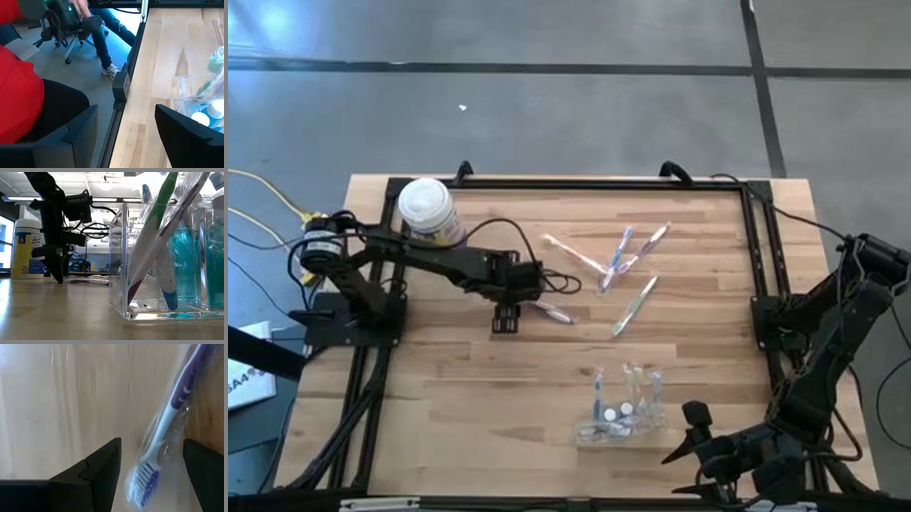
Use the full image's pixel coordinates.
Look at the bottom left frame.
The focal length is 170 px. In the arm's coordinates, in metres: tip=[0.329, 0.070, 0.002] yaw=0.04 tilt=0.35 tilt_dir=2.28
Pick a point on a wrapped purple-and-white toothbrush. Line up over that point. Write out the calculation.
Wrapped purple-and-white toothbrush: pixel (180, 397)
Going straight down, the gripper lands at: (153, 448)
Offset right in the image ≈ 0.016 m
Offset up in the image ≈ 0.032 m
Image right, in the arm's axes = (cos(yaw), sin(yaw)) = (cos(0.04), sin(0.04)) = (0.999, 0.040)
Image up, in the arm's axes = (-sin(yaw), cos(yaw)) = (-0.040, 0.999)
Move = offset right * image right + offset up * image up = 0.016 * (0.999, 0.040) + 0.032 * (-0.040, 0.999) = (0.015, 0.033) m
New position = tip + move = (0.329, 0.070) + (0.015, 0.033) = (0.344, 0.103) m
Length of the move = sqrt(0.015^2 + 0.033^2) = 0.036 m
Lined up to begin with (within 0.02 m)? 0.036 >= 0.02, so no
